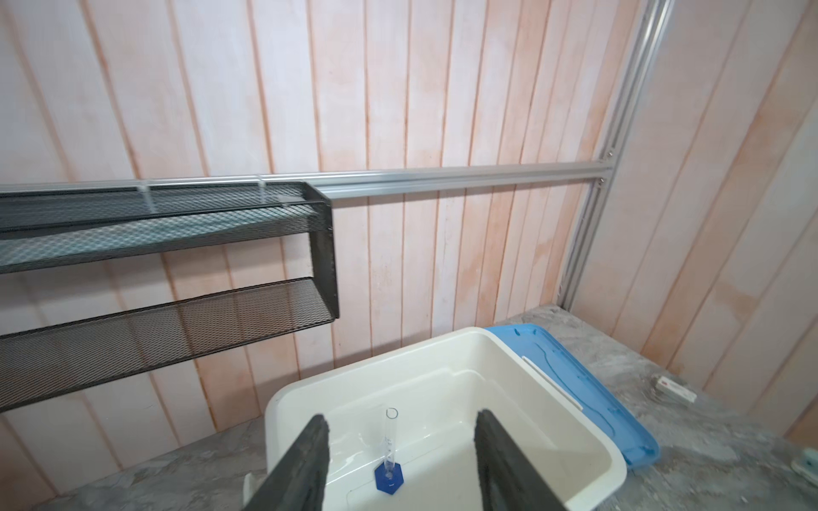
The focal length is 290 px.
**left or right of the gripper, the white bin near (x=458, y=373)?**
right

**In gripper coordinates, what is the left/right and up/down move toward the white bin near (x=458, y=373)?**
99 mm right / 273 mm down

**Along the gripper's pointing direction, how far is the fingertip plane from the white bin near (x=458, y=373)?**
280 mm

